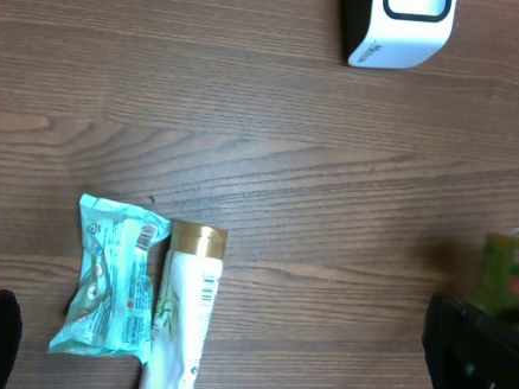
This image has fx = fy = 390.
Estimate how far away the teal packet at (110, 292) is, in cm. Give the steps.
Actual span ≈ 12.3 cm
Opposite edges: (98, 355), (129, 205)
Span in the image = √((129 - 98)² + (355 - 205)²) = 153 px
Distance = focal length × actual span / span in the image = 390 × 12.3 / 153 = 31.4 cm
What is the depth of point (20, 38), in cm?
34.6
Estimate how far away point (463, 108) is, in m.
0.433
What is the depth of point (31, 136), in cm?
33.9
